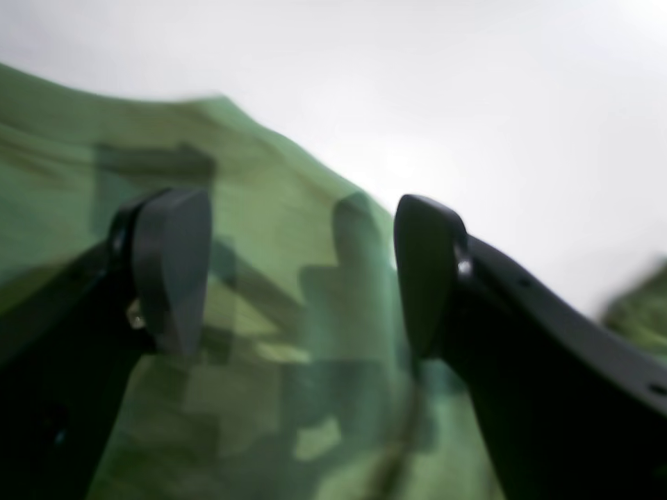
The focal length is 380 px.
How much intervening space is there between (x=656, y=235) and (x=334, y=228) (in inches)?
6.11

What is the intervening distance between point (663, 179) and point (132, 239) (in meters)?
0.23

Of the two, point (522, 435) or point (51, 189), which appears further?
point (51, 189)

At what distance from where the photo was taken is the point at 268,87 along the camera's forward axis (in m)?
0.15

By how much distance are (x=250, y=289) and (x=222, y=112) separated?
0.07 metres

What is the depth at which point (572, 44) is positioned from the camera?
0.565 feet

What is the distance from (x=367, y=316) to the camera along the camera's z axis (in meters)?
0.17

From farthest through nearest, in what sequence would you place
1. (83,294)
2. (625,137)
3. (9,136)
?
(625,137), (9,136), (83,294)

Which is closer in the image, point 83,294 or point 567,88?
point 83,294

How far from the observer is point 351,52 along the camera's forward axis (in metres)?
0.15

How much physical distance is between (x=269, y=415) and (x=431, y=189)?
4.74 inches

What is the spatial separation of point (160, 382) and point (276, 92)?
0.13 metres

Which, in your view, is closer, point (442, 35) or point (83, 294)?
point (83, 294)

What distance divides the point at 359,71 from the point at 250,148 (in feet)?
0.17

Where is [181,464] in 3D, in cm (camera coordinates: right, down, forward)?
(-6.6, 9.4, 16.0)

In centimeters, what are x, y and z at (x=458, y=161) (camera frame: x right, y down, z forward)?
(5.3, -3.8, 16.8)

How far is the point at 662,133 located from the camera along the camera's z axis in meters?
0.19

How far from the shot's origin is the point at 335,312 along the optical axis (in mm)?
165

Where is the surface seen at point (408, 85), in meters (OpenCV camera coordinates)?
(0.030, -0.067, 0.159)

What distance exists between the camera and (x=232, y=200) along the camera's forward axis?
15.3cm

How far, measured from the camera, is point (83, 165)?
0.450 feet

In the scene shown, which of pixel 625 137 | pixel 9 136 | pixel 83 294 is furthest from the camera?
pixel 625 137

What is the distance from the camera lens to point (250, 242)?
155mm
